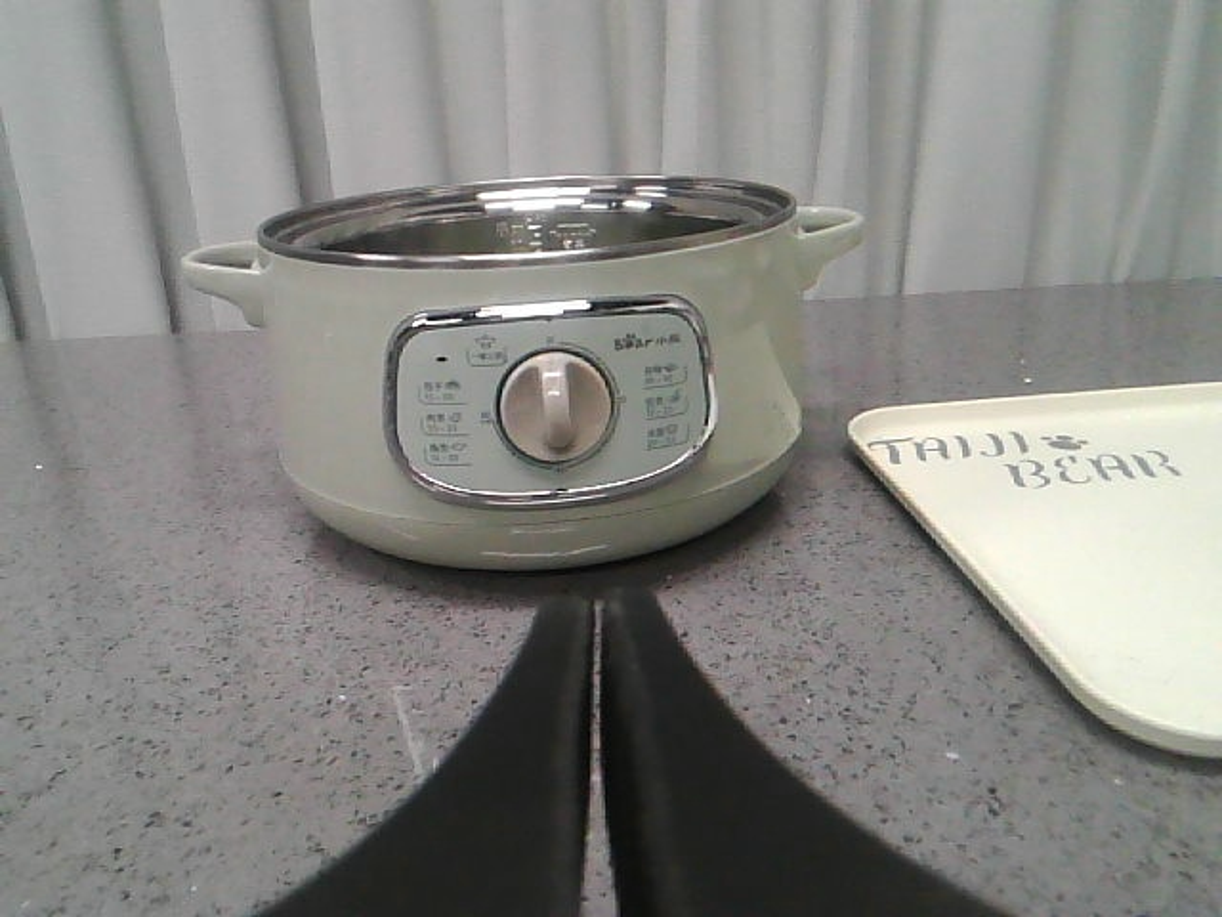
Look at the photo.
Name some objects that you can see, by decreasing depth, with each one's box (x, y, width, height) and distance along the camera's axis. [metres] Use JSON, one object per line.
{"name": "white curtain", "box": [0, 0, 1222, 338], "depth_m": 0.759}
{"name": "cream cutting board", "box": [848, 382, 374, 375], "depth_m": 0.395}
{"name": "cream slow cooker", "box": [183, 176, 678, 393], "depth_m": 0.316}

